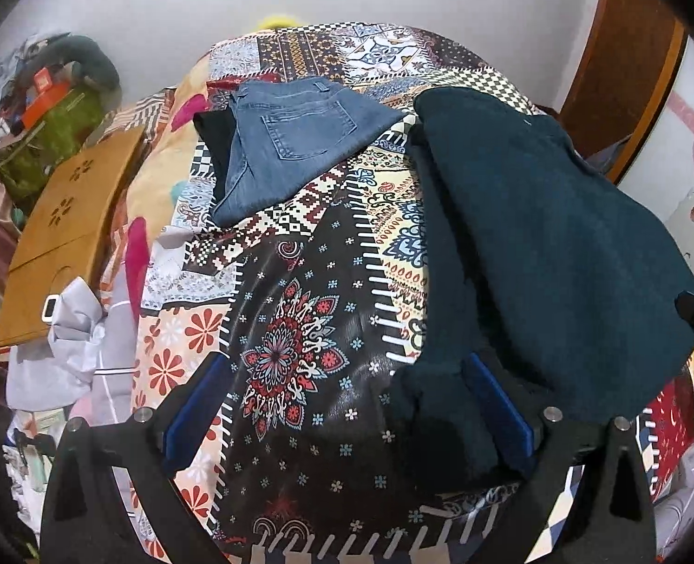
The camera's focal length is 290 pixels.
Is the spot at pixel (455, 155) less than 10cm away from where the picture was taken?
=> no
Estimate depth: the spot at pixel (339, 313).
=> roughly 16.4cm
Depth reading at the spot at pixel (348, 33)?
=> roughly 53.0cm
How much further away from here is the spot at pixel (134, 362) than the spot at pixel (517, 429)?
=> roughly 15.8cm
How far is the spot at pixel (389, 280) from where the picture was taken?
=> roughly 16.8cm
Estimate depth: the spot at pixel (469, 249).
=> roughly 16.1cm
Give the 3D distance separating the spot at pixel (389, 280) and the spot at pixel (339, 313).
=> roughly 3.5cm
